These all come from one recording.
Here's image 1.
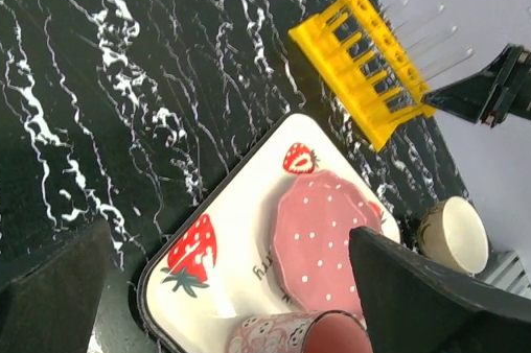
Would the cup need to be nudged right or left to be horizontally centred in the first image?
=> left
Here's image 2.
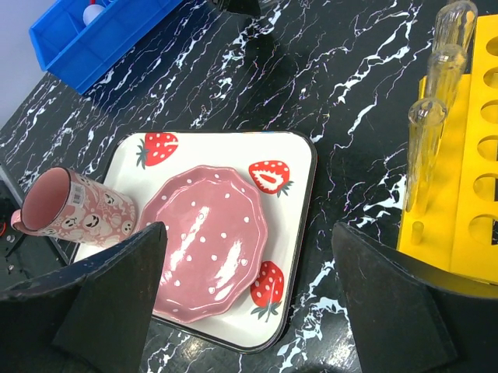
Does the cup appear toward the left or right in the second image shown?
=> left
